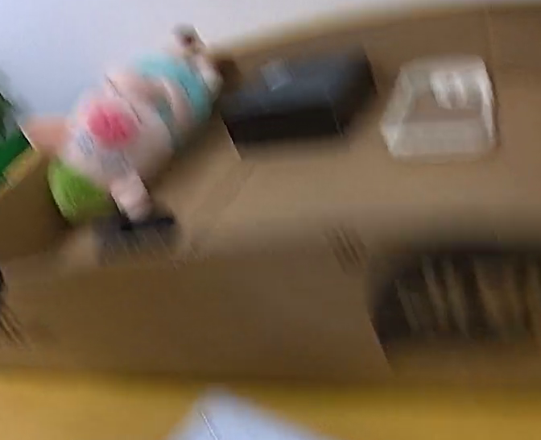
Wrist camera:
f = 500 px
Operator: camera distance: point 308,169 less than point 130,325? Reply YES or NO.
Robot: NO
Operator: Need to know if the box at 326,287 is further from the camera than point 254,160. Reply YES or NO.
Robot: NO
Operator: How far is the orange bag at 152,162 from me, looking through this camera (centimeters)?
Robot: This image doesn't seem to have an orange bag in it.
